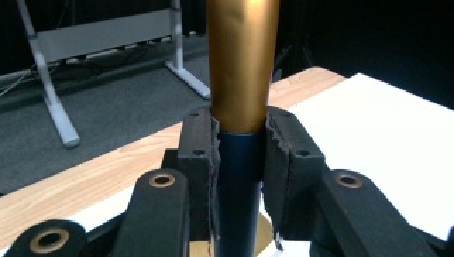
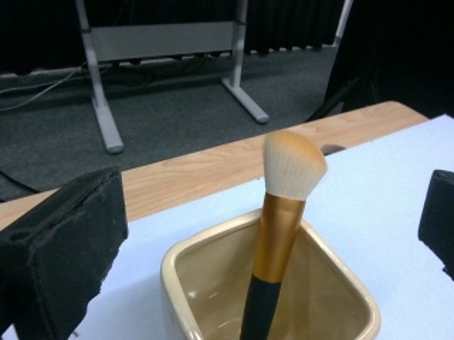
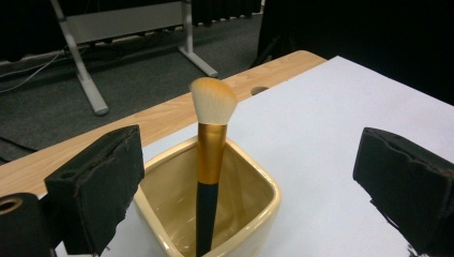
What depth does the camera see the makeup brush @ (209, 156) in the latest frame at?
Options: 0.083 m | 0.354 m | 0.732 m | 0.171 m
0.171 m
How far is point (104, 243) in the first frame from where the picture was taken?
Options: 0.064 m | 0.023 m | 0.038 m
0.064 m
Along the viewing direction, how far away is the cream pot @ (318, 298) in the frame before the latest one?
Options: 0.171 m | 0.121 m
0.171 m
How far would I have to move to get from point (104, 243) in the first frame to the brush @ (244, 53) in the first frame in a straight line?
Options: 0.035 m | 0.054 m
0.054 m
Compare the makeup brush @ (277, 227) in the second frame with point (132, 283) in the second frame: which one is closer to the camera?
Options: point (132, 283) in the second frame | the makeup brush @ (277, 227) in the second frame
the makeup brush @ (277, 227) in the second frame
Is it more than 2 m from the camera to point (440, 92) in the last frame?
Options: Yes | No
No
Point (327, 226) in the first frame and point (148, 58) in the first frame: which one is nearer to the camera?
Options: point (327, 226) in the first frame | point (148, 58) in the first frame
point (327, 226) in the first frame
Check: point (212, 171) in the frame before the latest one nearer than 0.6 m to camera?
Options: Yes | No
Yes
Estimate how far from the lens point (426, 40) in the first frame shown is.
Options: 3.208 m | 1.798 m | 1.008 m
1.008 m
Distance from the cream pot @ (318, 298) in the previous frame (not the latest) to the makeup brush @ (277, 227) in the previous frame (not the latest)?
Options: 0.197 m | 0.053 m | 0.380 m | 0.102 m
0.053 m
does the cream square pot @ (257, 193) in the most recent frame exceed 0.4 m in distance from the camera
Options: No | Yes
No
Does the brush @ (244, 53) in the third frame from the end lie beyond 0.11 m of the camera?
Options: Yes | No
No
